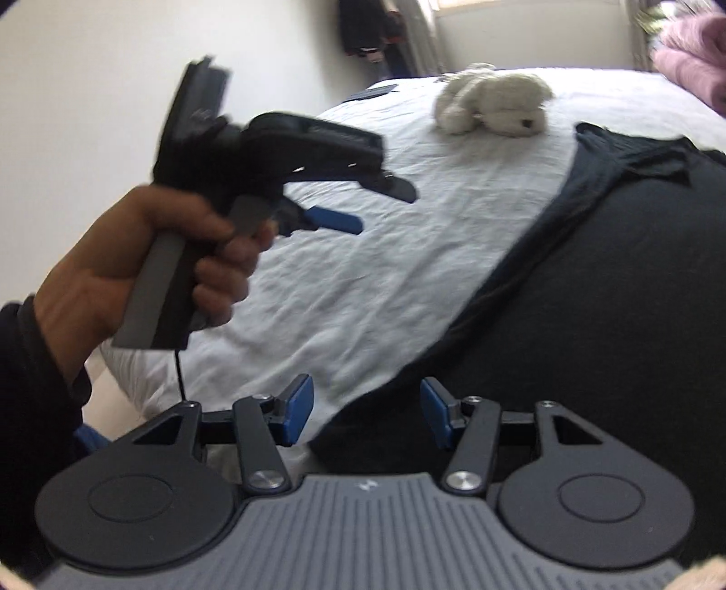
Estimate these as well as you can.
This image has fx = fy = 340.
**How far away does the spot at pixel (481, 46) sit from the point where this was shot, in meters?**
The depth is 1.839 m.

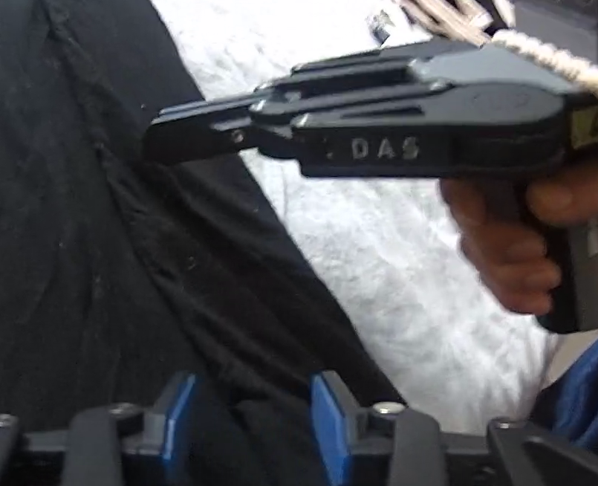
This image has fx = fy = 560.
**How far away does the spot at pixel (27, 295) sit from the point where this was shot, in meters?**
The depth is 0.155 m.

